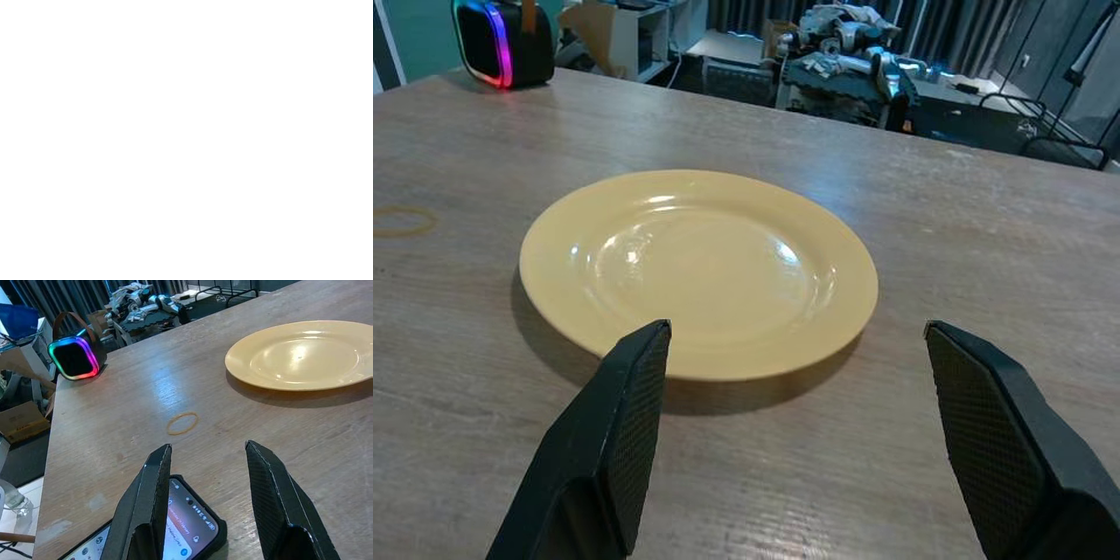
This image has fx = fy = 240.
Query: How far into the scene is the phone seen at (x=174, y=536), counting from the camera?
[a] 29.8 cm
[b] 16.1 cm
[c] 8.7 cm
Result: [b] 16.1 cm
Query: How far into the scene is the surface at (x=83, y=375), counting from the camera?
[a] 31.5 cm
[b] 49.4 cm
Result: [b] 49.4 cm
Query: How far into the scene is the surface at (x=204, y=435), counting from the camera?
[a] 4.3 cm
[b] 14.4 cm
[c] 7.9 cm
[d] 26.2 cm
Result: [d] 26.2 cm
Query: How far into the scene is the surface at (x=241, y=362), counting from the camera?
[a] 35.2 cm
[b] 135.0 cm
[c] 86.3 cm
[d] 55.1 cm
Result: [a] 35.2 cm
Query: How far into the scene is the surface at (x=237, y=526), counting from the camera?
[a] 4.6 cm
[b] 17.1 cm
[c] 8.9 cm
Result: [b] 17.1 cm
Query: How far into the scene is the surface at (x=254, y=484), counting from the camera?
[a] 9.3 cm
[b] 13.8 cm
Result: [a] 9.3 cm
